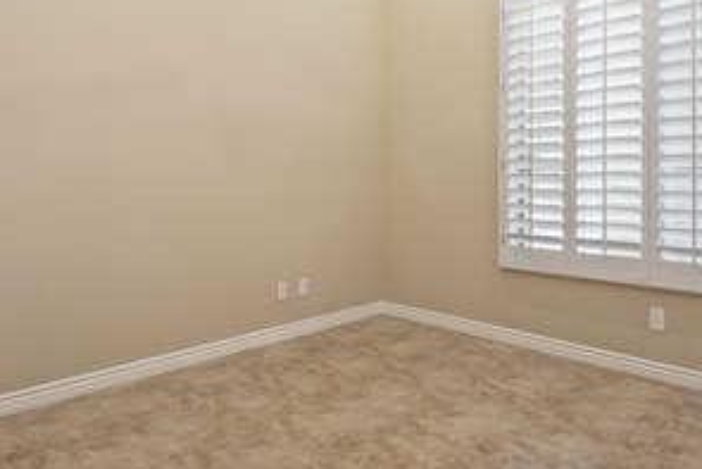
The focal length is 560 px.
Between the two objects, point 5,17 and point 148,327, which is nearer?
point 5,17

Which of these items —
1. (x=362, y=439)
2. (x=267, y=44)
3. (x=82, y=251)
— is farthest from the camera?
(x=267, y=44)

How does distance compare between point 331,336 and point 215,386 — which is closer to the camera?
point 215,386

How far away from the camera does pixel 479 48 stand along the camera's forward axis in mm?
3581

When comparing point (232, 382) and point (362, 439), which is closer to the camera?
point (362, 439)

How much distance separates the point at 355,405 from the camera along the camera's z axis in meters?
2.73

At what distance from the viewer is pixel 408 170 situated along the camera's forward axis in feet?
13.6

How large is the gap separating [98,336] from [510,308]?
2.38 meters

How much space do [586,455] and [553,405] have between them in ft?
1.51

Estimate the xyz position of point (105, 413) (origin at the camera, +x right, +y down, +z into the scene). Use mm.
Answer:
(-1100, 787, 2701)

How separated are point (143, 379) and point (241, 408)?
0.68 m

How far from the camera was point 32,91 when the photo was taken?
2.61m

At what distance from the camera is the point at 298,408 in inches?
107

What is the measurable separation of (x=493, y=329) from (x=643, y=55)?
1886 mm

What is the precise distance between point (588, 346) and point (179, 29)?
2.93m

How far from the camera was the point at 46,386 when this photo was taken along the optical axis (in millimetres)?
2788

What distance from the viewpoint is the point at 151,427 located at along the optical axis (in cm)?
256

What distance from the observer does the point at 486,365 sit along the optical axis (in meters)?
3.23

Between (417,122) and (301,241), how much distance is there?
3.98ft

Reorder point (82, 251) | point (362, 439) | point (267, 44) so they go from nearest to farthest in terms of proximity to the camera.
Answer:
point (362, 439) → point (82, 251) → point (267, 44)

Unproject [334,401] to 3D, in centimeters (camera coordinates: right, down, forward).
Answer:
(-7, 78, 279)

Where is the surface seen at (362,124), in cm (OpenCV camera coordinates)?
(10, -84, 412)

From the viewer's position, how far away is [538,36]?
324cm
